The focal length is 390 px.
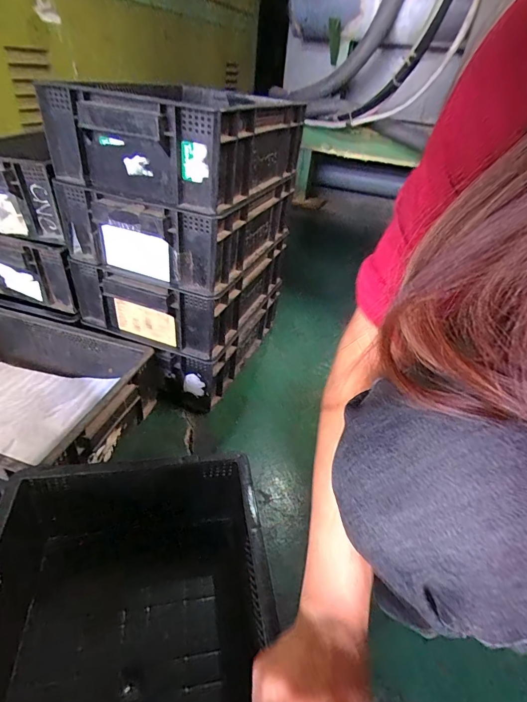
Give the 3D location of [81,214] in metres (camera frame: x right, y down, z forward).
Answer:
(-0.248, -0.186, 0.529)

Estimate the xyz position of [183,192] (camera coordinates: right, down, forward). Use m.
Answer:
(-0.095, -0.188, 0.461)

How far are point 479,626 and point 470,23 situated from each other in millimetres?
1398

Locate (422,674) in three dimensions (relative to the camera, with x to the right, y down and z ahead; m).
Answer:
(0.156, 0.319, 0.383)

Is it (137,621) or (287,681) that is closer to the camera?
(287,681)

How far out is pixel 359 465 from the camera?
7.24 inches

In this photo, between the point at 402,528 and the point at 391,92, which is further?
the point at 391,92

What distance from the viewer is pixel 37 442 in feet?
1.734

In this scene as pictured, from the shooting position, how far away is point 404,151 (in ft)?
5.525

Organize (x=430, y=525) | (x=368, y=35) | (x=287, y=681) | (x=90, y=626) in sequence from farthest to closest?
(x=368, y=35), (x=90, y=626), (x=287, y=681), (x=430, y=525)

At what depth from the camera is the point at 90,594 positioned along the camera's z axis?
1.325ft

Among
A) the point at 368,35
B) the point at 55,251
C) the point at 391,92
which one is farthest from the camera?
the point at 368,35

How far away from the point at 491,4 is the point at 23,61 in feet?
3.764

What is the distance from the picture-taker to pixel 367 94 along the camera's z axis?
147.4cm

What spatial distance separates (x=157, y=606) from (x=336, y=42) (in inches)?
72.31

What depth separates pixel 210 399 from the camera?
2.143ft

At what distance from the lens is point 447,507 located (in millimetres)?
148

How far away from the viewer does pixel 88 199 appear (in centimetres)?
50.3

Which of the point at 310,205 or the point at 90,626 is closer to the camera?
the point at 90,626

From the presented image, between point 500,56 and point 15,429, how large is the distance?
648 mm

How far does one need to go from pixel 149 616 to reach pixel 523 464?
412mm

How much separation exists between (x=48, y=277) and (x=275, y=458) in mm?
458

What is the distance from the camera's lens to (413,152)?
1.700 m
